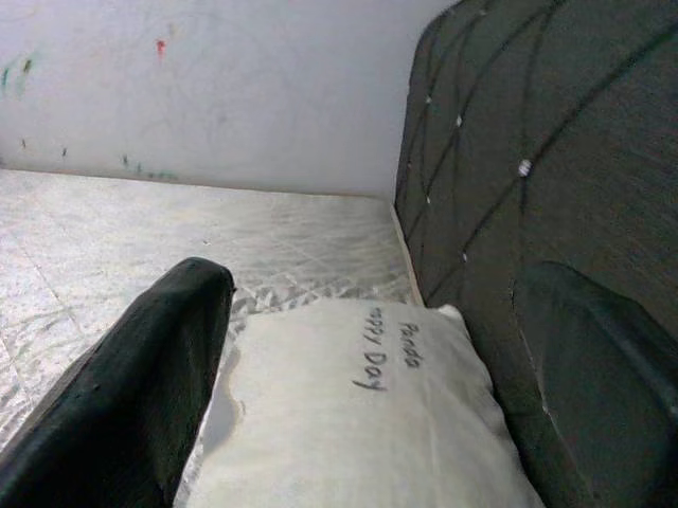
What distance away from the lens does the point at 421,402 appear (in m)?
0.407

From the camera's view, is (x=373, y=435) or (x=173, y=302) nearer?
(x=173, y=302)

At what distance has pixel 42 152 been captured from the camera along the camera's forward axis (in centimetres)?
131.2

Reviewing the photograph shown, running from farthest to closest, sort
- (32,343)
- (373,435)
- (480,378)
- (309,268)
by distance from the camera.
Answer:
(309,268) > (32,343) > (480,378) > (373,435)

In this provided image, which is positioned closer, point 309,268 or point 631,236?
point 631,236

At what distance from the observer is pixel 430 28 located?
40.39 inches

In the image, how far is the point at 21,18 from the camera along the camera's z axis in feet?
3.784

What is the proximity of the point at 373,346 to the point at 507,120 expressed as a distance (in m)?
0.310

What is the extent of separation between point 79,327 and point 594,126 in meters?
0.764

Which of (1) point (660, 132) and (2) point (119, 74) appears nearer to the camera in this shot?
(1) point (660, 132)

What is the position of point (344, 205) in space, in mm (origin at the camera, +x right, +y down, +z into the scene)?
(18, -122, 1226)

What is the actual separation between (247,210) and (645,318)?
113.1 cm

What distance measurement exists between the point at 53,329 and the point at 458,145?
720mm

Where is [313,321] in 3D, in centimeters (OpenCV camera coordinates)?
(-3.2, 9.0, 53.5)

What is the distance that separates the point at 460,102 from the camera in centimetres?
70.6

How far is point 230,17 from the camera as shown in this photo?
3.681ft

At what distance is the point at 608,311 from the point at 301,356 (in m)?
0.403

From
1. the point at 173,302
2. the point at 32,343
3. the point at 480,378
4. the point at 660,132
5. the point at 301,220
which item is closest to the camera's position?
the point at 173,302

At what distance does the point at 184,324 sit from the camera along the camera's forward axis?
0.244 ft

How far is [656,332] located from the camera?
0.227 ft

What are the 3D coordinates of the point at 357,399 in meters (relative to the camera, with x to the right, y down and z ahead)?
(0.018, 0.141, 0.404)

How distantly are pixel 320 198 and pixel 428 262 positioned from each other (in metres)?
0.520

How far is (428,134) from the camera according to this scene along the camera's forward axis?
90.9cm
